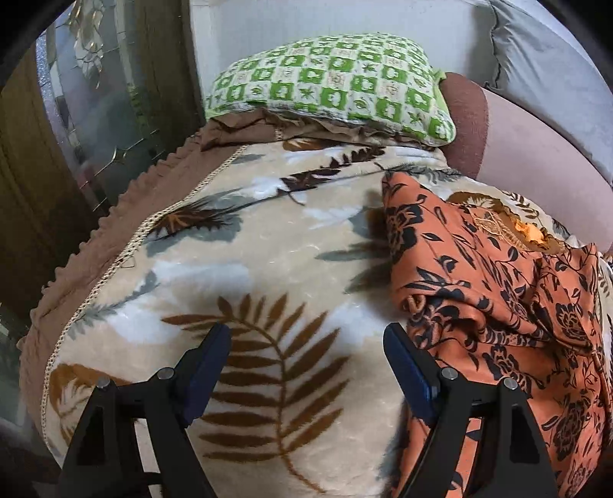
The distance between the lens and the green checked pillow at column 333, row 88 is 32.4 cm.
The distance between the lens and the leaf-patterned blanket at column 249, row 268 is 22.3 cm.
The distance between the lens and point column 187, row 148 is 37.5 cm.
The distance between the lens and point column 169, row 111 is 62.3 cm.
